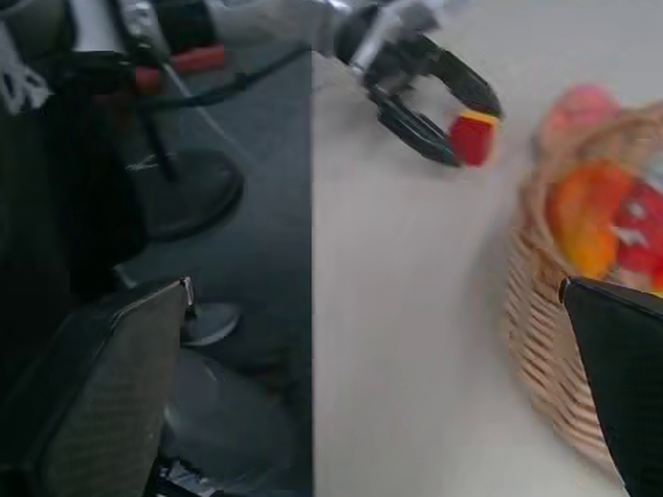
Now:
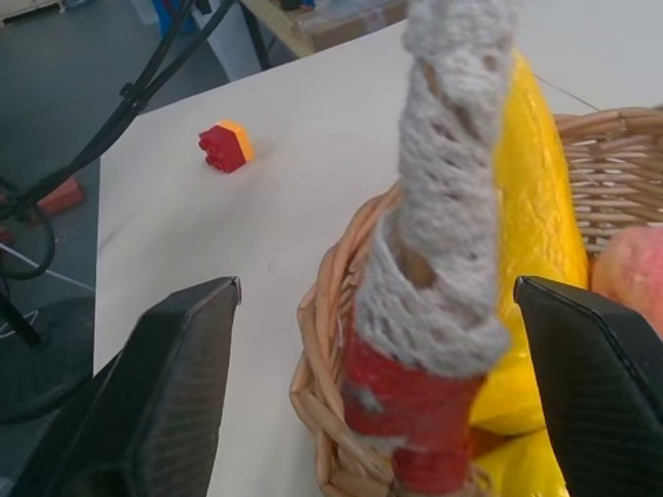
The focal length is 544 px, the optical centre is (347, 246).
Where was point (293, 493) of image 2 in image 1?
[464, 307]
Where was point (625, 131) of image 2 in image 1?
out of view
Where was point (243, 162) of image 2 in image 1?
hidden
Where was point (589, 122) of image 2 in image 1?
out of view
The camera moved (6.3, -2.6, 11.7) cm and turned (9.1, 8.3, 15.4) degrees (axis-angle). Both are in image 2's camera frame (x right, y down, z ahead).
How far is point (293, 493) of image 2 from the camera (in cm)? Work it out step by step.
Same point in image 1: (464, 307)
Lens distortion: small
Without the rotation = (464, 307) rotated by (-9.1, -8.3, -15.4) degrees = (410, 370)
Shift in y = 370 - 493 = -123 px
Pixels from centre = 370 - 246 = 124 px
Depth = (focal length · move down - pixels from centre · move ahead) / shift = (544 · (-2.6) - 124 · 11.7) / (-123) = (-1414.4 - 1450.8) / (-123) = -2865.2 / (-123) = 23.3 cm
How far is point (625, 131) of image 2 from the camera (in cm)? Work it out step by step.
Same point in image 1: out of view, so can't triangulate
Depth ≈ 21.8 cm
